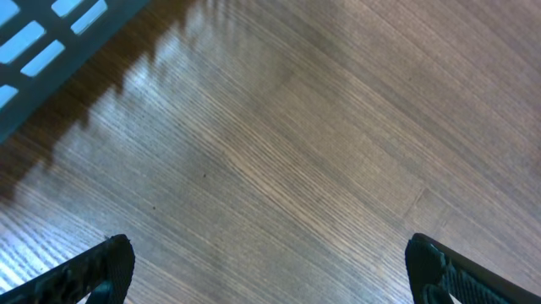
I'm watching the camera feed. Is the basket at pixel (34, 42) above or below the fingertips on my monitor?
above

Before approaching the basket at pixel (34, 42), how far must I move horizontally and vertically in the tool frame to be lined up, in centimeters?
12.5 left; 6.1 up

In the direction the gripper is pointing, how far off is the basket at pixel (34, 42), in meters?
0.083

